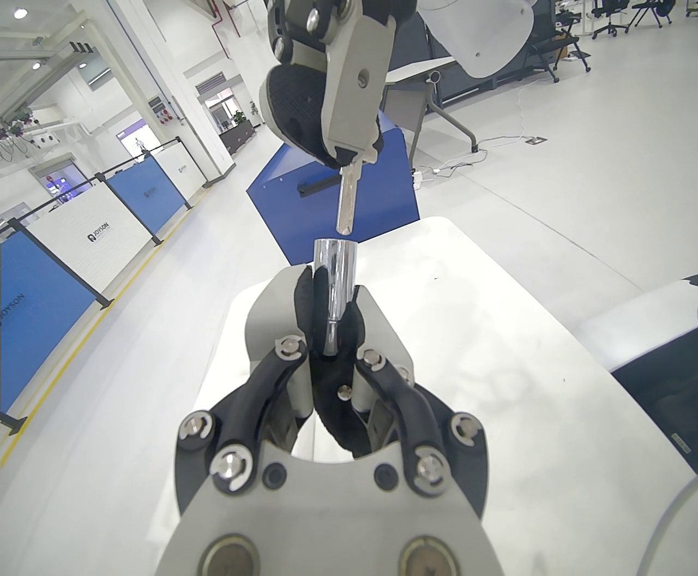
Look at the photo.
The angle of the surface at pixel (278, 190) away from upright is 4°.
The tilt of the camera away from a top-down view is 53°.
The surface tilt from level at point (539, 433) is 0°.
